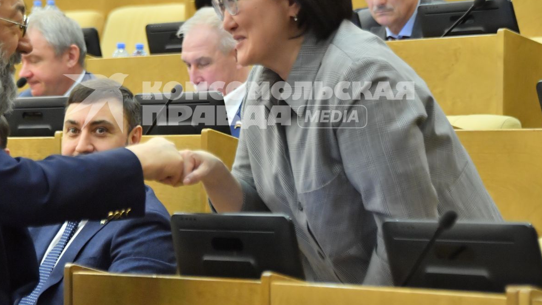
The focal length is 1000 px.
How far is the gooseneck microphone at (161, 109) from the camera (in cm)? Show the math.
Edge pixels: (176, 83), (176, 134)
Physical size across the line of sight ≈ 15.1 cm
Size in pixels = 134 − 83 = 51 px
Distance from the camera = focal length × physical size ÷ size in pixels = 1000 × 15.1 ÷ 51 = 296.1 cm
